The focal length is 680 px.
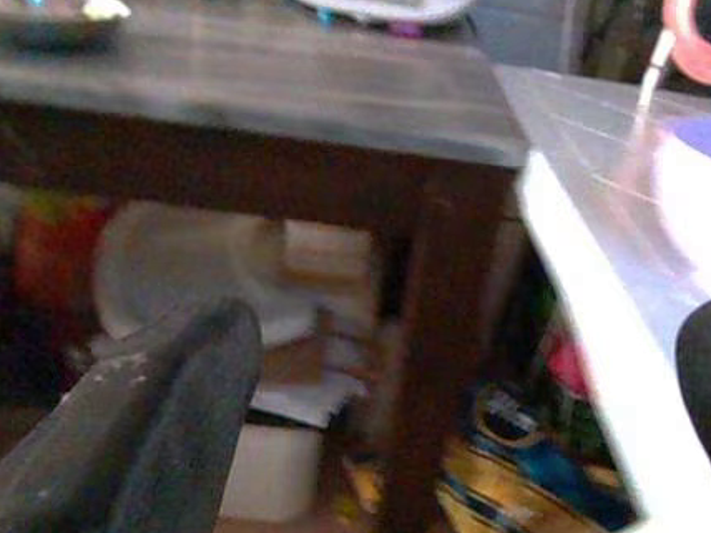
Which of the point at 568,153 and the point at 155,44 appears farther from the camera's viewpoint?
the point at 155,44

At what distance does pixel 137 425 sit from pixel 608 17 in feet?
3.321

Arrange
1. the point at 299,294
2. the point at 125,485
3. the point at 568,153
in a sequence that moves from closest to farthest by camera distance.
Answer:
the point at 125,485, the point at 568,153, the point at 299,294

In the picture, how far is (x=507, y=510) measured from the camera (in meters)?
0.842

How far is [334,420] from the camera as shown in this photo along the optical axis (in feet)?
3.173

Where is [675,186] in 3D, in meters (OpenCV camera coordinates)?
(0.141, -0.036, 0.285)

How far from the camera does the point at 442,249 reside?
524mm

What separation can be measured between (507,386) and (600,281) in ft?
2.251

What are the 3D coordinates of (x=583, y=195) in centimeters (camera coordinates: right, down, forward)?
(13.7, -4.3, 39.4)

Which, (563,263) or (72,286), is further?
(72,286)

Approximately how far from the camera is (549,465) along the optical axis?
854mm

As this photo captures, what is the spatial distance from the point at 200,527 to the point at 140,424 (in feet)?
0.061

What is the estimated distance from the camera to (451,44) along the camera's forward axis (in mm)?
774

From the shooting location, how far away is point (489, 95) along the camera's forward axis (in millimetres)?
587

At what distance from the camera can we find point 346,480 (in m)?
1.063

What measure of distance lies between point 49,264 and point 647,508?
3.314 feet

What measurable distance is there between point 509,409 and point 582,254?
0.632m

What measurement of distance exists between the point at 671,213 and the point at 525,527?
638mm

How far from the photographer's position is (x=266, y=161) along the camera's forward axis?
1.656 ft

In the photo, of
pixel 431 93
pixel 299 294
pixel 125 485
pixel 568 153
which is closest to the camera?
pixel 125 485

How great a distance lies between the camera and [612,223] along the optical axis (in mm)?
360

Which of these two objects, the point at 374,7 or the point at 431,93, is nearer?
the point at 431,93

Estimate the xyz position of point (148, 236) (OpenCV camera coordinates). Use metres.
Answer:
(-0.323, -0.047, 1.112)
